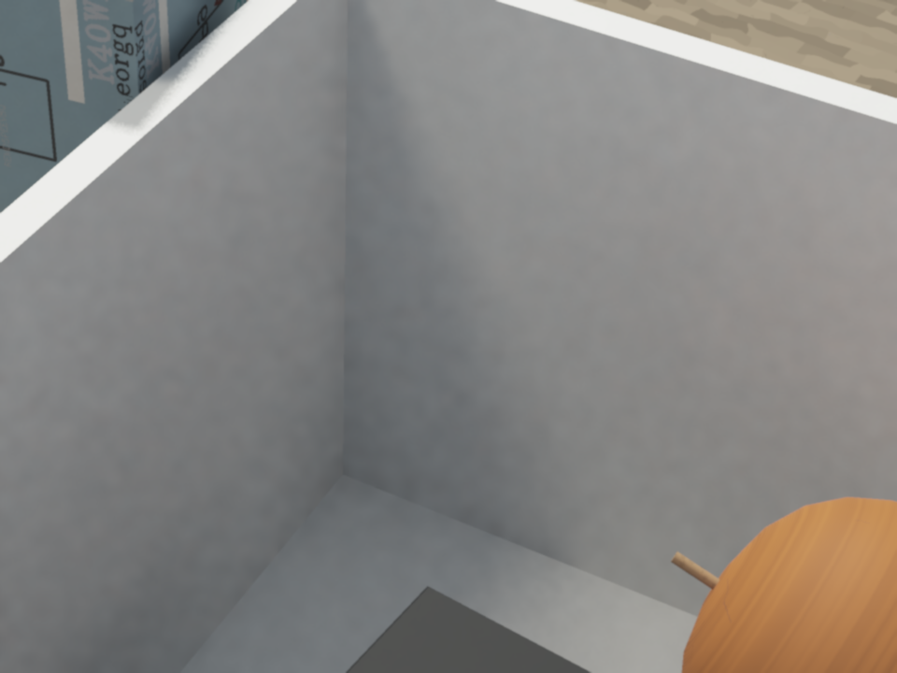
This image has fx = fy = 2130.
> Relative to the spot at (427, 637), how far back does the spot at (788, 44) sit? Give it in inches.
63.6
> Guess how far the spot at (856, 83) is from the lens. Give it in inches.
80.6
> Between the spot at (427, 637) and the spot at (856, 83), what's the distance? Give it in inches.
64.8
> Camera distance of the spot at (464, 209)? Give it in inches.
20.5
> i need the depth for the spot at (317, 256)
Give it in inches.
21.0
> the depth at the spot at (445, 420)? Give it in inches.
22.4
